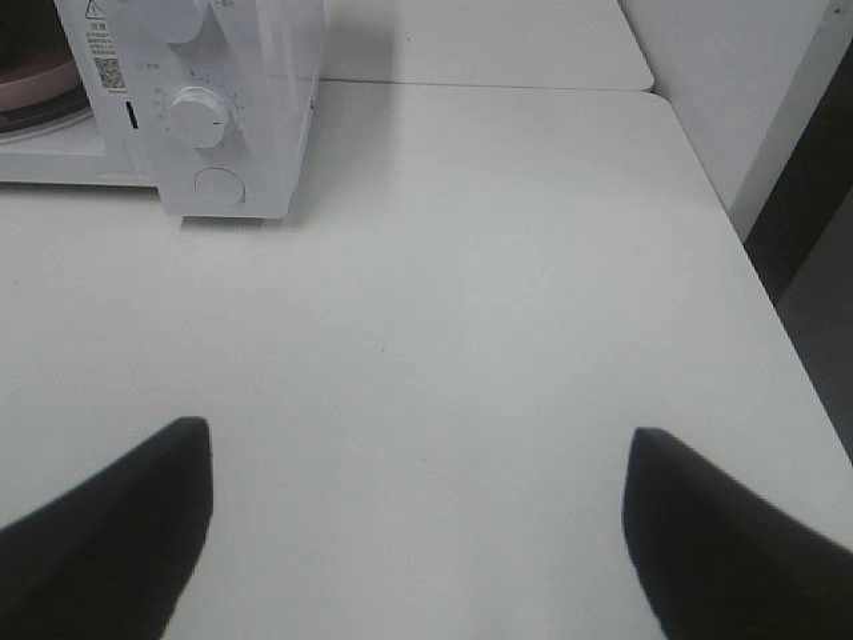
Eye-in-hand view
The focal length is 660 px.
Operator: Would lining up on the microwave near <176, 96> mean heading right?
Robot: No
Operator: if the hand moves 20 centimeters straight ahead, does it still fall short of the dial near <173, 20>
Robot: Yes
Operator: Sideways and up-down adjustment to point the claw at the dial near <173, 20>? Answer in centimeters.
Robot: 14.0 centimeters left, 8.2 centimeters up
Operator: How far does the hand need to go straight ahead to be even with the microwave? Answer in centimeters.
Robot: 35.8 centimeters
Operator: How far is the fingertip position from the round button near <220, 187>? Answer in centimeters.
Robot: 41.8 centimeters
